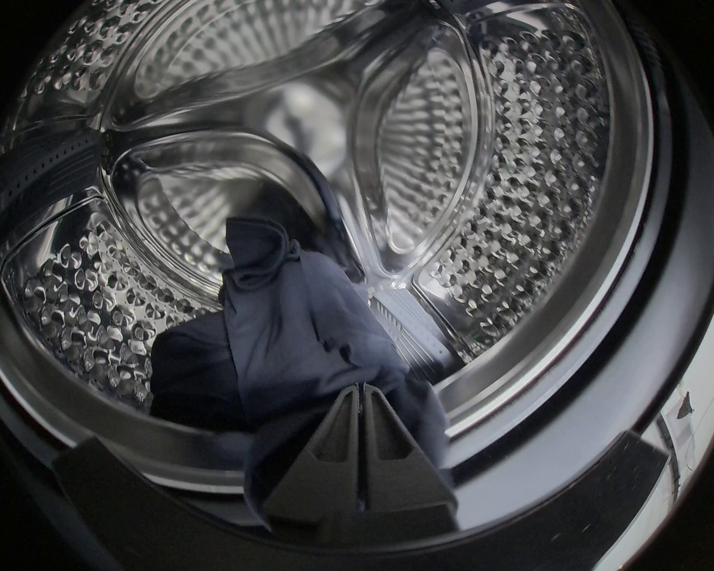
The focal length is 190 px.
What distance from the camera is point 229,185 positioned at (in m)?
0.167

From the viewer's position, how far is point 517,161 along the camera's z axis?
0.179m

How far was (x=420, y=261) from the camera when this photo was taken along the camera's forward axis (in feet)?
0.966

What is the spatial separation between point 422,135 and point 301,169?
16.0 cm

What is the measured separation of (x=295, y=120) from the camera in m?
0.146

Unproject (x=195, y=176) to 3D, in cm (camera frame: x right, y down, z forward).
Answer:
(-16.8, -11.3, 14.9)

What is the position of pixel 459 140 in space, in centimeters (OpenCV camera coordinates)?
(14.6, -20.6, 21.5)

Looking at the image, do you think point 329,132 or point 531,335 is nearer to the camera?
point 531,335

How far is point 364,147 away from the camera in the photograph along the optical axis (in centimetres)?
17.5

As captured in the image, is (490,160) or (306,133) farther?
(490,160)

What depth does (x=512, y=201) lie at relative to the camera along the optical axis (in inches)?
7.78

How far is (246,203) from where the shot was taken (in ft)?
0.602

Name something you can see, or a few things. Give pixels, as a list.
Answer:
- drum (521, 149)

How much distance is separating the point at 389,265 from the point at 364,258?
4.2 cm

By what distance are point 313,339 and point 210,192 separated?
188 mm

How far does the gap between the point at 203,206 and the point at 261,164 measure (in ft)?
0.256

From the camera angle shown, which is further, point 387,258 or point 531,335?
point 387,258

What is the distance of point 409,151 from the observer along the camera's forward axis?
0.672ft
